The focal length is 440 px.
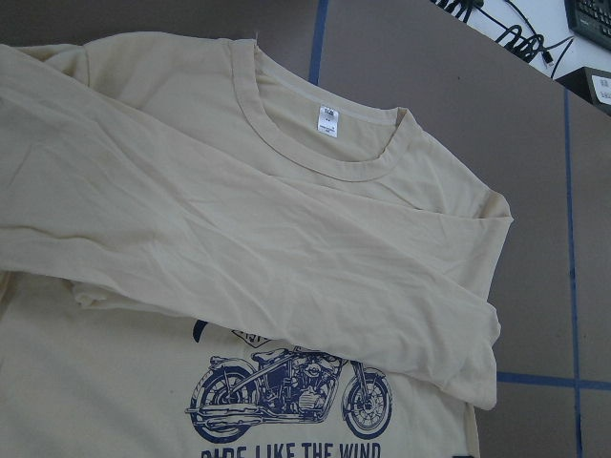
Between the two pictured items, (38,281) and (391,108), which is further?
(391,108)

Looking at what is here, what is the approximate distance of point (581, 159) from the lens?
0.62 meters

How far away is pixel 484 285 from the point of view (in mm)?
443

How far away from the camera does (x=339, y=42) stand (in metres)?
0.42

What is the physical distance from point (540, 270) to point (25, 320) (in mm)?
517

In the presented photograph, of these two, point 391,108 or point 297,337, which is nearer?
point 297,337

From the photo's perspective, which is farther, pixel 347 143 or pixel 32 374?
pixel 347 143

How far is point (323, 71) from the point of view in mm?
405

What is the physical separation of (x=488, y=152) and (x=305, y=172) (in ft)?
0.83

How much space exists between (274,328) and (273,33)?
0.25 metres

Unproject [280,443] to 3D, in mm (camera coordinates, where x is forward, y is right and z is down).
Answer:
(324, -19, 155)

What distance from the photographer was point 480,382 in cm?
41.6

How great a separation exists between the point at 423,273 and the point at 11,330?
324mm

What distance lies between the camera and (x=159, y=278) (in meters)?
0.29

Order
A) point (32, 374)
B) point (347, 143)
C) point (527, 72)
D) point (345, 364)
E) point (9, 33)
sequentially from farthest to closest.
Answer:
point (527, 72)
point (347, 143)
point (345, 364)
point (9, 33)
point (32, 374)

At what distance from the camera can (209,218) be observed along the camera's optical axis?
324 millimetres

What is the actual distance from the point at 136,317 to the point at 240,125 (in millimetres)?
163

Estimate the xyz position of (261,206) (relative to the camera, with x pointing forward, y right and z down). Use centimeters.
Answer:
(34.8, -3.5, -2.0)

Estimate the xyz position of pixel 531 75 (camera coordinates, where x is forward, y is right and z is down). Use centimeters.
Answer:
(59.0, 30.0, -20.7)

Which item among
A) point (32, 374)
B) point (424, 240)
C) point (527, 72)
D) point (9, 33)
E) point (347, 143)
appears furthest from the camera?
point (527, 72)

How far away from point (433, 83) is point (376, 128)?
109 millimetres

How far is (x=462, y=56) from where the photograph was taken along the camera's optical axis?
1.696 feet

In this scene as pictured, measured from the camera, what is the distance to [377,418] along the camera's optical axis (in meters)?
0.37
